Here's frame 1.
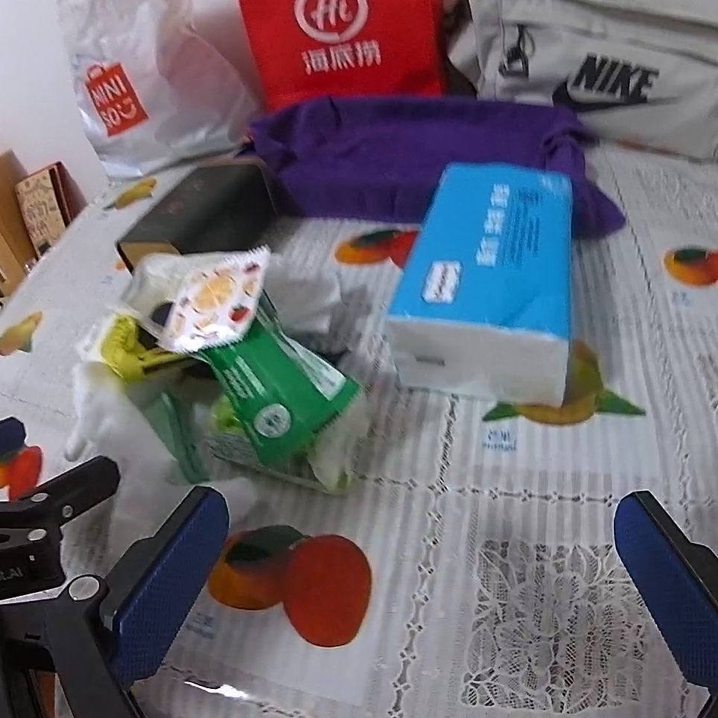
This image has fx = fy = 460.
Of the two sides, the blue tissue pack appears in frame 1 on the right.
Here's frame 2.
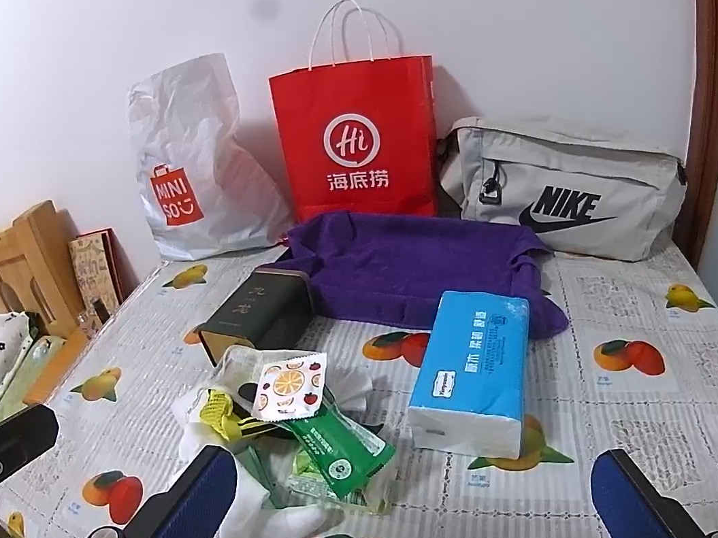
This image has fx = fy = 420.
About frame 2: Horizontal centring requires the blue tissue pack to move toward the left.
